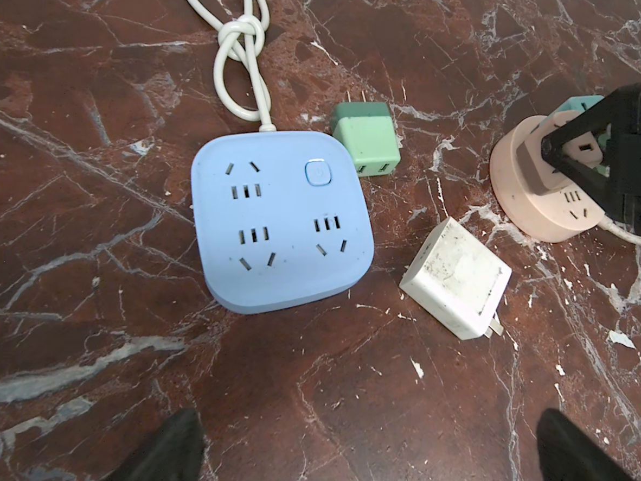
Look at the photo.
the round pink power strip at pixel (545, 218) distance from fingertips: 0.238 m
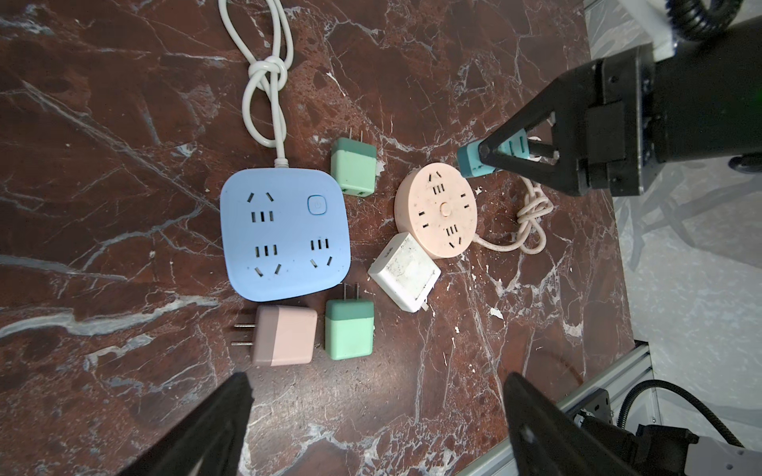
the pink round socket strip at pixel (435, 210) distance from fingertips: 0.224 m
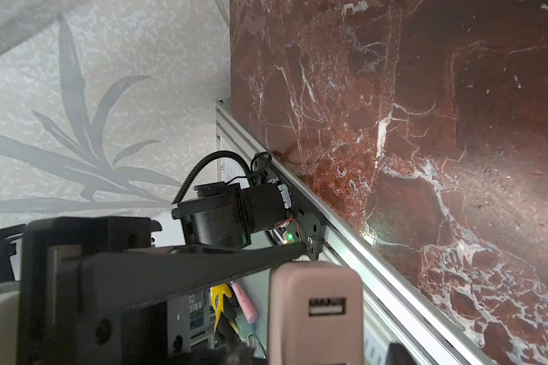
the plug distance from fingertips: 0.005 m
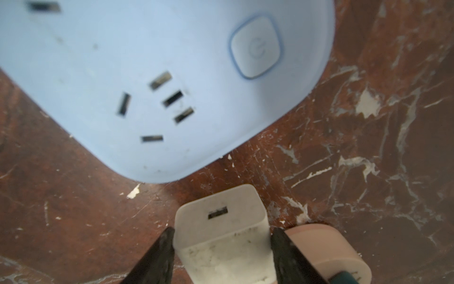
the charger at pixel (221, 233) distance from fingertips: 0.012 m
